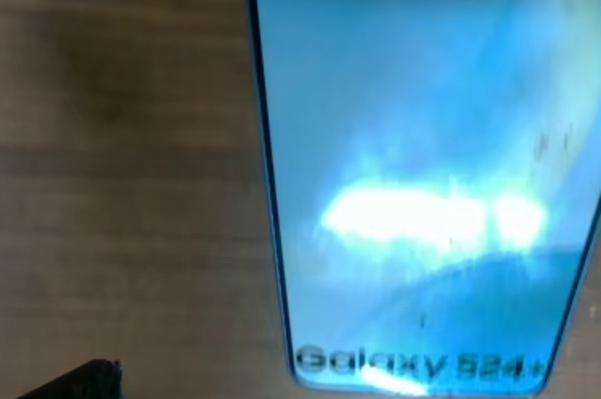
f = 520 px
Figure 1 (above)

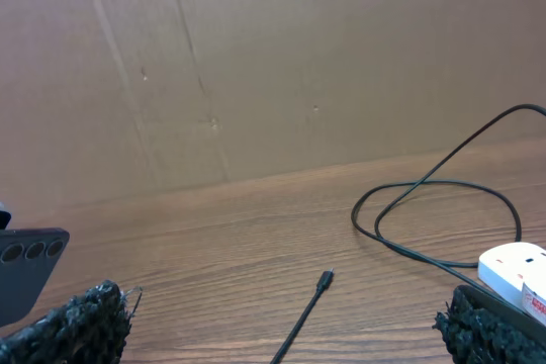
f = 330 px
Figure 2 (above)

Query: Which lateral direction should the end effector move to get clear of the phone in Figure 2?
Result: right
